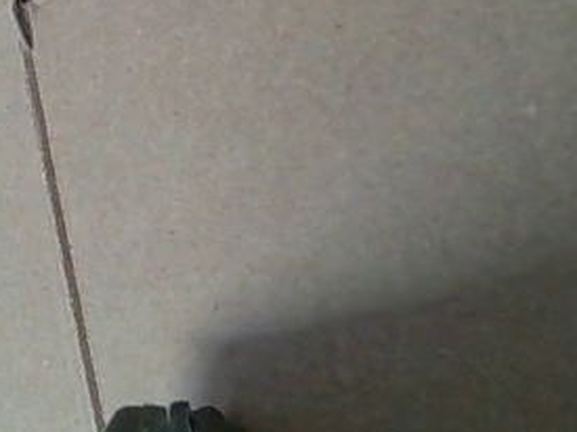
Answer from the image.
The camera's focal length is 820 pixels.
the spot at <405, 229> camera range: 72 mm
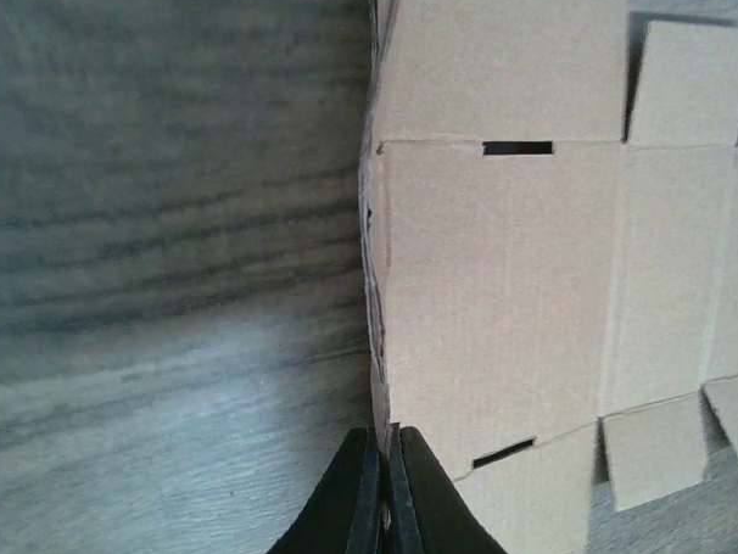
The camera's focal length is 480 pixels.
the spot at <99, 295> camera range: 126 mm
